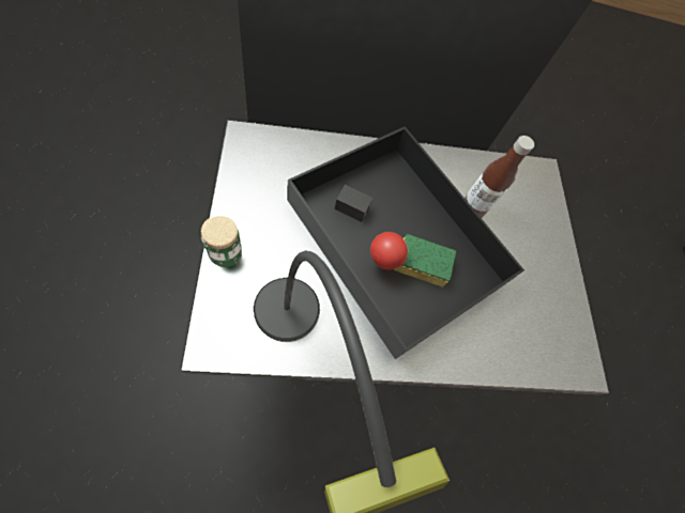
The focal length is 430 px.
Which one is farther, camera-wise: the surface at [364, 210] or the surface at [680, 326]?
surface at [680, 326]
Camera distance of the sponge at [427, 261]? Report lengths in m. Roughly is fine.
0.85
I need to know which is nearer the camera, the surface at [260, 47] or the jar at [222, 241].
jar at [222, 241]
Please tell me the depth of the bottle at [498, 177] as seen from the camera. Report lengths in m. Roughly is fine.
0.82
Of the surface at [643, 165] and the surface at [432, 324], which has the smaller depth?
surface at [432, 324]
Which sits further from the lens, the block at [352, 203] or the surface at [214, 512]?
surface at [214, 512]
